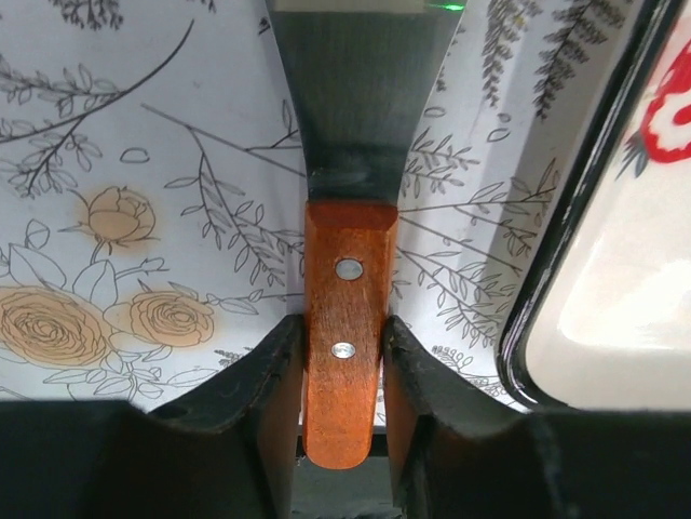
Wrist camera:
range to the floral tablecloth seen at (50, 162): 11.2 cm
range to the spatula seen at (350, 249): 11.3 cm
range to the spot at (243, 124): 10.7 cm
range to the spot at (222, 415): 6.8 cm
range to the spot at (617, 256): 13.0 cm
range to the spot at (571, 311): 14.4 cm
